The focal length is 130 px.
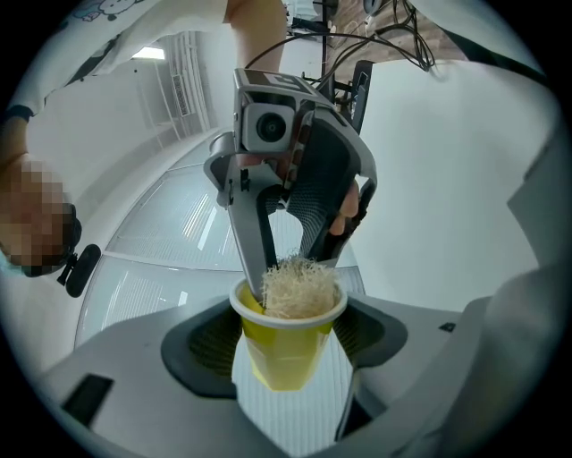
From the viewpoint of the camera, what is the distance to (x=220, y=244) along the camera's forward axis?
22.19 inches

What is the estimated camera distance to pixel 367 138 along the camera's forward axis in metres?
0.373

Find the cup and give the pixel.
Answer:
[284,353]

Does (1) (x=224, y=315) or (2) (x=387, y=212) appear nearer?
(1) (x=224, y=315)

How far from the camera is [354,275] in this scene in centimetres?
48.0

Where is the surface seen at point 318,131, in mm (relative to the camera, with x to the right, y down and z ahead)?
(26, -72, 88)

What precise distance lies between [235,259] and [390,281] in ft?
1.739

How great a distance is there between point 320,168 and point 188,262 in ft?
2.088

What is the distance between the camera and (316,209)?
10.4 centimetres

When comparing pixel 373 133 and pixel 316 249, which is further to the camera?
pixel 373 133

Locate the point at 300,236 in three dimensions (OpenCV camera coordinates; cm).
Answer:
(7.1, 4.7, 59.0)

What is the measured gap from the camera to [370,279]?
37.8cm

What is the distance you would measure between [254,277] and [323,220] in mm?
68

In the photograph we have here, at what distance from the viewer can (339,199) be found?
0.090 m

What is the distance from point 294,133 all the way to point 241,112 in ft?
0.145

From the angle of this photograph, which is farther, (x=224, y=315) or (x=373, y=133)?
(x=373, y=133)

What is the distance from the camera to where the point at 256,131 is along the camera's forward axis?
0.282 ft

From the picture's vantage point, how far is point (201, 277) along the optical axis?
1.535 feet
